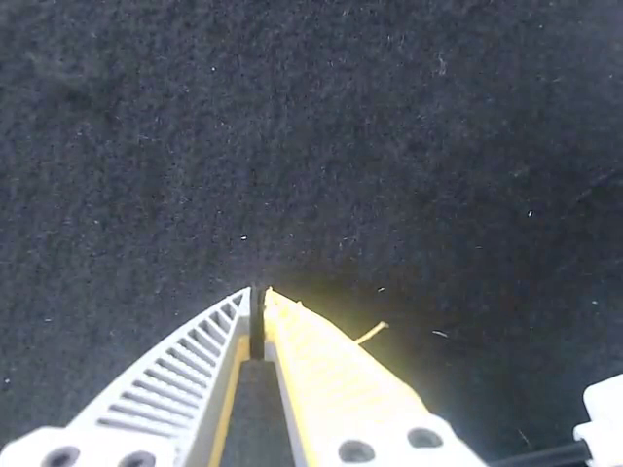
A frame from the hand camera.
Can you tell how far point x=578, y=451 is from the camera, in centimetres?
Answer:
The camera is 11.8 cm from point x=578, y=451.
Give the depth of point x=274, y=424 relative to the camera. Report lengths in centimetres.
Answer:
Looks like 13.3 cm.
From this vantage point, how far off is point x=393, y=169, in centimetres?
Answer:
Around 14.2 cm.
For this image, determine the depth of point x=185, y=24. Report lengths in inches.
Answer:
That's 6.2 in.
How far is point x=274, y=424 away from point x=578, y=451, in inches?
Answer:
Around 3.3 in, point to point.
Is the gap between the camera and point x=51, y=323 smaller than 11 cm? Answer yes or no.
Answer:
no
